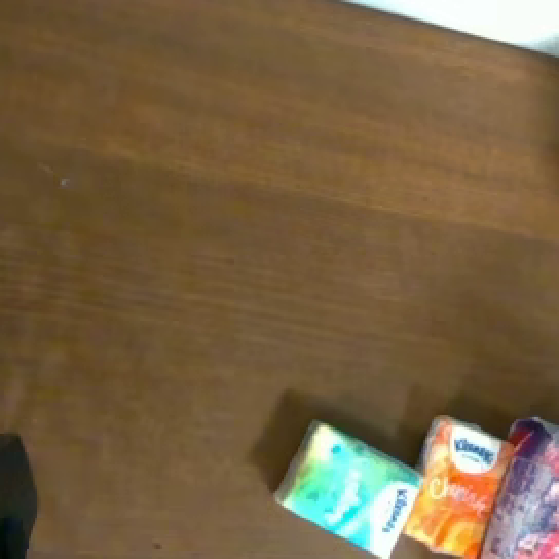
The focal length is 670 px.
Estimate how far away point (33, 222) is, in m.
0.405
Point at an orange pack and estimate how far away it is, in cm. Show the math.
Pixel: (463, 459)
Opposite edges: (435, 549), (475, 428)
Apparent size = √((475 − 435)² + (549 − 428)²) = 127 px
Actual size ≈ 7.7 cm
Depth = focal length × actual size / apparent size = 670 × 7.7 / 127 = 40.6 cm
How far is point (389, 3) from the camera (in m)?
0.490
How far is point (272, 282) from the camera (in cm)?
43.7
